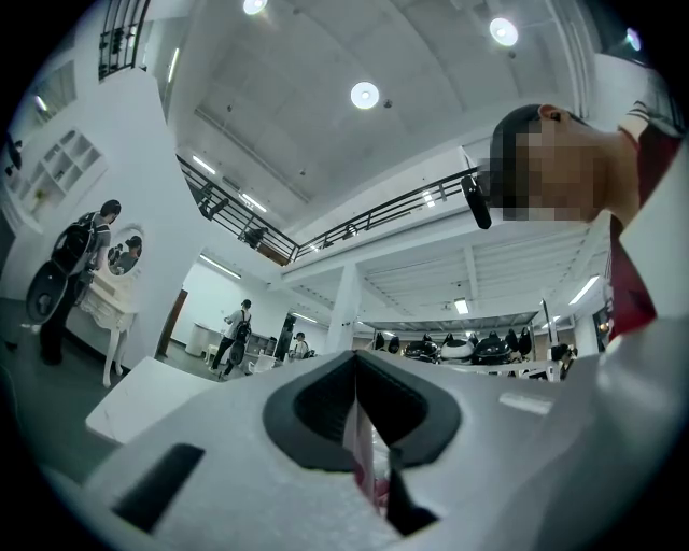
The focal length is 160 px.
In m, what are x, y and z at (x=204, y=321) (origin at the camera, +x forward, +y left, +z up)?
(3.239, 3.680, -1.216)

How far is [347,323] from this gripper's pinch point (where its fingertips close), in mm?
1925

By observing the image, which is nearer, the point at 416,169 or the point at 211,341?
the point at 211,341

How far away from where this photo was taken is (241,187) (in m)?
5.638

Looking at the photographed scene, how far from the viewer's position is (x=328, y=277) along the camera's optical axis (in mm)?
2974

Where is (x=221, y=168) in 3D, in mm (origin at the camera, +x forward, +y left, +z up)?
(4836, 5106, 4189)

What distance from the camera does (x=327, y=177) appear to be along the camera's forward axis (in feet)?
16.044

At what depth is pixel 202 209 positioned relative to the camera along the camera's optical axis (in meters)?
2.964

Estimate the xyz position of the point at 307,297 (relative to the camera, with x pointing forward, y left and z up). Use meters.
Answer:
(4.524, 1.196, -0.691)

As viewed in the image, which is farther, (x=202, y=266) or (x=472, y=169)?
(x=202, y=266)

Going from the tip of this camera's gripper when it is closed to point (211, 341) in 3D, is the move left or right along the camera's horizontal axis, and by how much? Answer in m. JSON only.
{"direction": "left", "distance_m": 3.286}

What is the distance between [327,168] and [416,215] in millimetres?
4038

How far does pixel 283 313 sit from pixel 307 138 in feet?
17.817

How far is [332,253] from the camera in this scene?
9.056ft

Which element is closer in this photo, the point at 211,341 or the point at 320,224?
the point at 211,341

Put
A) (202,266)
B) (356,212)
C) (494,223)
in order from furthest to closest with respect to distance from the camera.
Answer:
1. (356,212)
2. (202,266)
3. (494,223)

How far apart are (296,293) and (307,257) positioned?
1574mm

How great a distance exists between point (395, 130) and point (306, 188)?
11.762 feet

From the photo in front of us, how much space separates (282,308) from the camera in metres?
5.017

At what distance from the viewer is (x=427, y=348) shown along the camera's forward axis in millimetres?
1427

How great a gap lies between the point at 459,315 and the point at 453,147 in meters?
3.589

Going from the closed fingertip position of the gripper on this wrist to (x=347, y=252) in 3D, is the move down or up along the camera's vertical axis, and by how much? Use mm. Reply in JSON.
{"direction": "up", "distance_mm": 392}

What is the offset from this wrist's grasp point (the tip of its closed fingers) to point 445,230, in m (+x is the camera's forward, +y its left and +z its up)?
(1.558, -1.074, 0.536)

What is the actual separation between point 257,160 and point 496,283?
24.356ft

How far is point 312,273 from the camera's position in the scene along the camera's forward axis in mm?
3008

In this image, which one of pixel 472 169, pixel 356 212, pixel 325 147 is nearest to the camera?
pixel 472 169

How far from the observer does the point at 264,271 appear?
3838 millimetres
